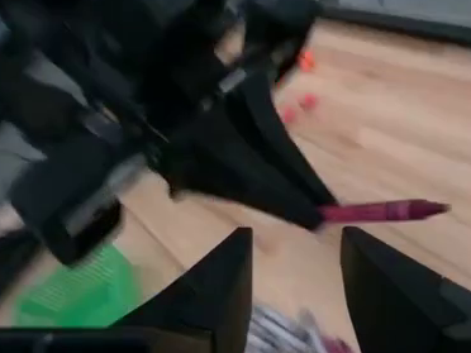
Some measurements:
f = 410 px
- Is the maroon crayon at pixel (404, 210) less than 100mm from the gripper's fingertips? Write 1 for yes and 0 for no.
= 1
